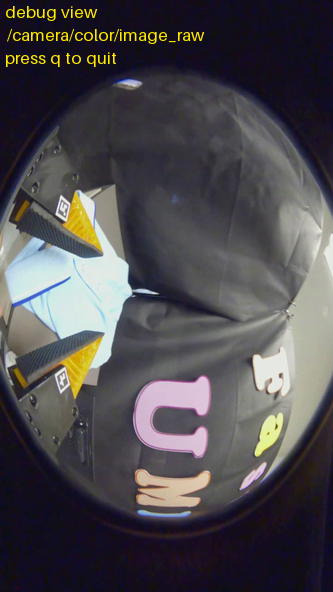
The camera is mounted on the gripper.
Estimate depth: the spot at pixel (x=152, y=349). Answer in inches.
Estimated at 22.3 in.
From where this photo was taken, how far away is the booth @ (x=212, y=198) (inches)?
11.8 in, roughly.
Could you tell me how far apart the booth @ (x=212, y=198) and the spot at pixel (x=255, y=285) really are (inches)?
I'd say 14.7 in.
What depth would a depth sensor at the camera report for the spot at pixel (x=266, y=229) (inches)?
Its depth is about 12.2 in.
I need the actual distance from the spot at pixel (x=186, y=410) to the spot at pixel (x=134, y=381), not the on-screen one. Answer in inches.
My estimate is 9.5 in.
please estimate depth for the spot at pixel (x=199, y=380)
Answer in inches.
18.8 in, roughly.
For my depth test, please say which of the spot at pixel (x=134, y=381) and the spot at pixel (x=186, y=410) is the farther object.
My answer is the spot at pixel (x=134, y=381).
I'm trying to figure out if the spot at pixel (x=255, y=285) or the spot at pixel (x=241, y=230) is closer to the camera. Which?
That's the spot at pixel (x=241, y=230).
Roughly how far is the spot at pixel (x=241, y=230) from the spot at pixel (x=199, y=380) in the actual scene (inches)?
Looks like 20.5 in.
